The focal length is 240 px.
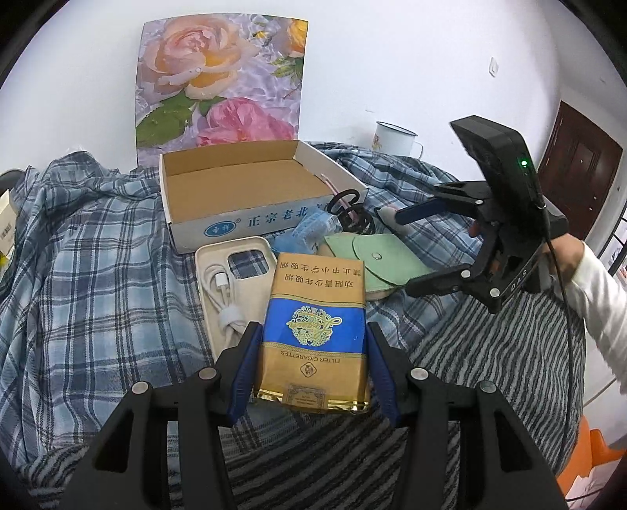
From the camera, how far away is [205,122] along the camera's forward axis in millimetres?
318

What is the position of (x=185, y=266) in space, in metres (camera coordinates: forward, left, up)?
(0.198, 0.117, -0.002)

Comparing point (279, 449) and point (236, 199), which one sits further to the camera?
point (236, 199)

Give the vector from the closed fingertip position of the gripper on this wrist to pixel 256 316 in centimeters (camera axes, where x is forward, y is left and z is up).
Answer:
(4.4, 4.3, -0.3)

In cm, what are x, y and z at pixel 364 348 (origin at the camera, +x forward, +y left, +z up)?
(10.7, -2.4, -3.9)

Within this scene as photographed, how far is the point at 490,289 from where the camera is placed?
0.426ft

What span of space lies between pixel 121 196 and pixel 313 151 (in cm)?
30.5

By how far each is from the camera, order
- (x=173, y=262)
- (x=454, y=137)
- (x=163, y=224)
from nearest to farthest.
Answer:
(x=173, y=262) < (x=163, y=224) < (x=454, y=137)

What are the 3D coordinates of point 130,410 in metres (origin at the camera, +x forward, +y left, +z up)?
(0.050, 0.060, -0.047)

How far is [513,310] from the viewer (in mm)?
196

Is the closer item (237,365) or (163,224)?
(237,365)

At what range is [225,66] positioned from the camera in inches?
10.84

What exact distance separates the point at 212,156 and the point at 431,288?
0.338m

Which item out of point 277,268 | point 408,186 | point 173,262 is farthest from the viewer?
point 408,186

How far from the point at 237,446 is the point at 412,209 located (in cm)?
26.5

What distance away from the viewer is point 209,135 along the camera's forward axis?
1.095ft

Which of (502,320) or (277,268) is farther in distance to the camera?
(502,320)

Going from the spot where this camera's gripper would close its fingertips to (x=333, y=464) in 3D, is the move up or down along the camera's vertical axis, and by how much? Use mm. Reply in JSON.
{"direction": "down", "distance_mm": 67}

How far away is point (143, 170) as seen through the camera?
0.941 feet

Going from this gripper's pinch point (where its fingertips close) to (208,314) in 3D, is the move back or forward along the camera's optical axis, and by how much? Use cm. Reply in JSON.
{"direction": "forward", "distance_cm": 3.4}

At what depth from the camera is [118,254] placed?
0.191m

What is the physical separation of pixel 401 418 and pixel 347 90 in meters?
0.610

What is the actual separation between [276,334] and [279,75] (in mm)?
424

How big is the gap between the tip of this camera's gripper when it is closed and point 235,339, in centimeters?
5.7

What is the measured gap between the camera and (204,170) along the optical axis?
0.321 meters

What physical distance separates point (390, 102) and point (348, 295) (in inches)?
25.35

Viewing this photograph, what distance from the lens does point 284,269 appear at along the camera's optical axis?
0.435 feet
